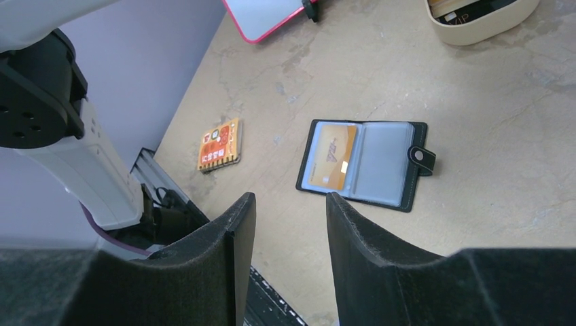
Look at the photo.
<question>Should a centred tool travel towards or away from the right side of the frame to grab the card holder at x=386, y=159?</question>
<answer>towards</answer>
<question>Which way should the card holder at x=386, y=159 be pushed to move it toward the middle of the photo, left or right?</question>
<answer>left</answer>
